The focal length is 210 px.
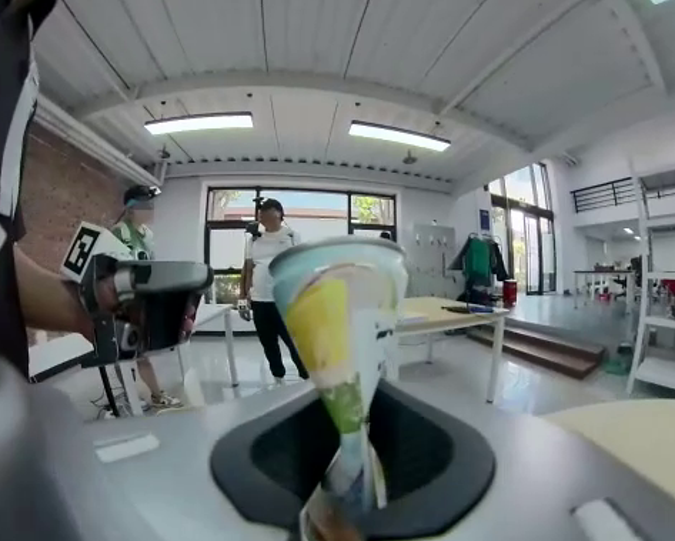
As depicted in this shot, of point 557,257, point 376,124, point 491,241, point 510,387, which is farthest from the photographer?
point 557,257

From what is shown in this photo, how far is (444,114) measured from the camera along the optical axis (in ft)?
5.956

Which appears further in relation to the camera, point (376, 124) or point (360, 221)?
point (360, 221)

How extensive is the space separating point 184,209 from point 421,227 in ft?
13.102

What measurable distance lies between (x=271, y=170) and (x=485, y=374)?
13.327 feet

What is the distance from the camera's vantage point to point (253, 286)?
5.691 feet

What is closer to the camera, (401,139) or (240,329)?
(401,139)

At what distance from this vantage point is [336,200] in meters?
3.917

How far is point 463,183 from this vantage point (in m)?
3.609

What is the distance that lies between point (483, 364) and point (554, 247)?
528.3cm

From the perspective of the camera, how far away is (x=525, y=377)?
58.31 inches

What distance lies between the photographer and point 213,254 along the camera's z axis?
3591 millimetres

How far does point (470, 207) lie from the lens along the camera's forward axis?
4.054 metres

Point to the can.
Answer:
(334, 329)

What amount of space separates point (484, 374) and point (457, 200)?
359.2 cm

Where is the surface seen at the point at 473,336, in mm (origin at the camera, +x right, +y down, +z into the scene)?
(2010, 989, 2754)

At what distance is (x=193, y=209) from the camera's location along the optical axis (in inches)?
128.60

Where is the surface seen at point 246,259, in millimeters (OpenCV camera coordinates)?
(-778, -98, 1781)
